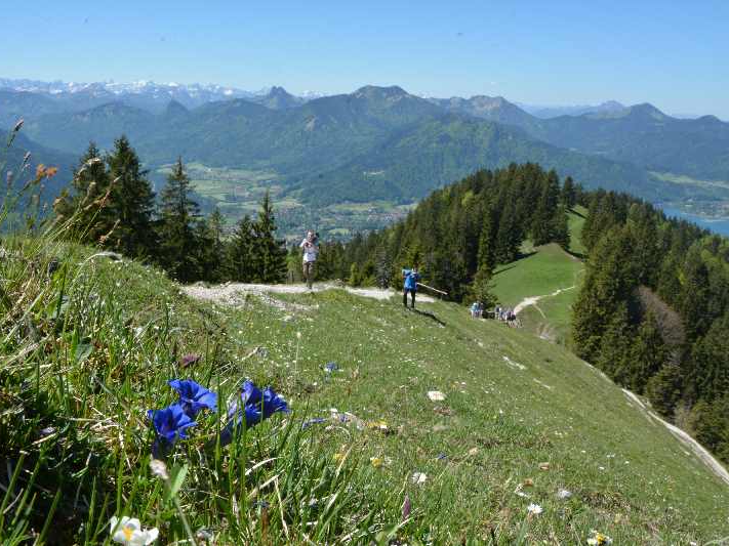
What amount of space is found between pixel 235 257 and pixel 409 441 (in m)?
60.7

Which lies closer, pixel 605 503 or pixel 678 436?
pixel 605 503

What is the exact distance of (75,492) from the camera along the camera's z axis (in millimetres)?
1766

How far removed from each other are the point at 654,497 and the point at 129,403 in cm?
1191

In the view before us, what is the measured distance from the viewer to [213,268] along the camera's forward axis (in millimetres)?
64104

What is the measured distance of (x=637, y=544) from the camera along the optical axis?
538cm

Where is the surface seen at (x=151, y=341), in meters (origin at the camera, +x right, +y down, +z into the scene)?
(-1.30, 0.42, 3.09)

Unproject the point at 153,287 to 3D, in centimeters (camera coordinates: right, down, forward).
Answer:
(-451, 31, 1086)

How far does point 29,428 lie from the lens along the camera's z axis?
1.84m

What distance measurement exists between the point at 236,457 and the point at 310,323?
52.1 ft

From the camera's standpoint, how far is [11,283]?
112 inches

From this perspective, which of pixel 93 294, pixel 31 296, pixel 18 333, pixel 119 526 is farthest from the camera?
pixel 93 294

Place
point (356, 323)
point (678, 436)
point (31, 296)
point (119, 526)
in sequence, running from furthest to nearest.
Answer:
point (678, 436) > point (356, 323) > point (31, 296) > point (119, 526)

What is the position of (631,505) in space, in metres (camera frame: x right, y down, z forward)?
(4.59, 4.02, 8.99)

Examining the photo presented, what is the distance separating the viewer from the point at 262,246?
212ft

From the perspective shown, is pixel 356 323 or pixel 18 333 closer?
pixel 18 333

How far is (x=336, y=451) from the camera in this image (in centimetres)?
320

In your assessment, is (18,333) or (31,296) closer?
(18,333)

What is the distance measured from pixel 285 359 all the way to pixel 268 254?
54.6m

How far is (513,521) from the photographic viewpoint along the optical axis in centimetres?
423

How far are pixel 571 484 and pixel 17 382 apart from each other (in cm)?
875

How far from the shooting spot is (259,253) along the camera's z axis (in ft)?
211

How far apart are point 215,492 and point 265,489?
34 centimetres
